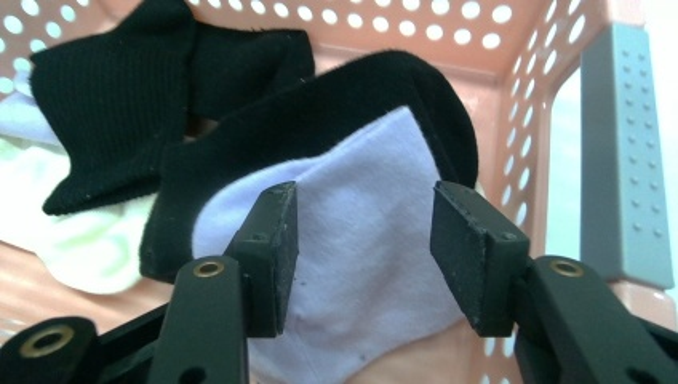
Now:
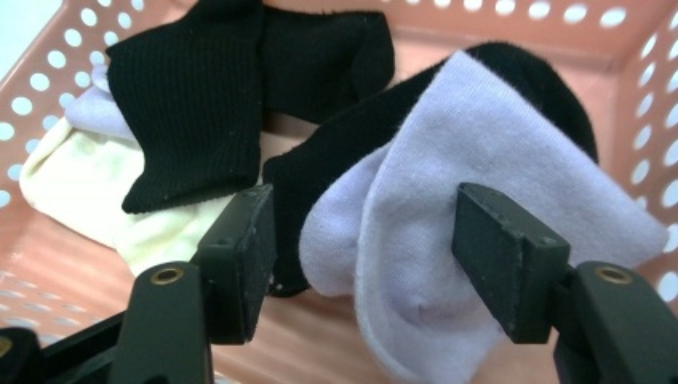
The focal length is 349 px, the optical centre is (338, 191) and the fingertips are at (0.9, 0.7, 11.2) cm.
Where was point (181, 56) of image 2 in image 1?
[109, 64]
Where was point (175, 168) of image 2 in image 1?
[100, 170]
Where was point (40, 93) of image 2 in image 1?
out of view
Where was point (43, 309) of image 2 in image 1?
out of view
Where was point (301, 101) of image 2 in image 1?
[226, 107]
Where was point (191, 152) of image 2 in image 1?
[116, 154]
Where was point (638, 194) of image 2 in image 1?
[507, 182]
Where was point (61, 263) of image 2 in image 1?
out of view
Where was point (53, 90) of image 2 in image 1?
out of view
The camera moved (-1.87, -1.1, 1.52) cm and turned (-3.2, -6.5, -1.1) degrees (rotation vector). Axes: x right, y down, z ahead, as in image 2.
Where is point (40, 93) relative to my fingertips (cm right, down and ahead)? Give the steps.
Match in image 1: out of view, so can't triangulate
Estimated depth: about 17.6 cm
Right of the camera: about -15.2 cm
Down from the camera: about -5.0 cm
Offset = (right, down, depth) - fingertips = (-15.2, -5.0, 17.6) - (0.9, 0.7, 11.2) = (-16.1, -5.7, 6.4) cm
Would the fingertips close on that exact spot? no
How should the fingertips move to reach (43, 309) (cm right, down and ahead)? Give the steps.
Match in image 1: out of view, so can't triangulate
Estimated depth: about 15.1 cm
Right of the camera: about -12.9 cm
Down from the camera: about 5.2 cm
Offset = (right, down, depth) - fingertips = (-12.9, 5.2, 15.1) - (0.9, 0.7, 11.2) = (-13.8, 4.5, 3.9) cm
Would the fingertips close on that exact spot? no
